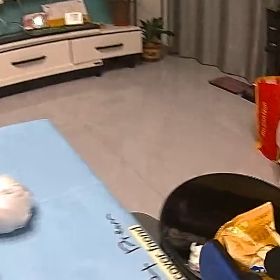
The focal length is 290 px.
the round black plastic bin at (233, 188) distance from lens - 1.5 feet
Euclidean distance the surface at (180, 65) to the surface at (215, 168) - 4.9 feet
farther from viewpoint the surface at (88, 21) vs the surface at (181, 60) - The surface at (181, 60)
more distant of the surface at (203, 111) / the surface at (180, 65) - The surface at (180, 65)
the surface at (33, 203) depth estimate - 1.2 feet
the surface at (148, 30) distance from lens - 8.1 feet
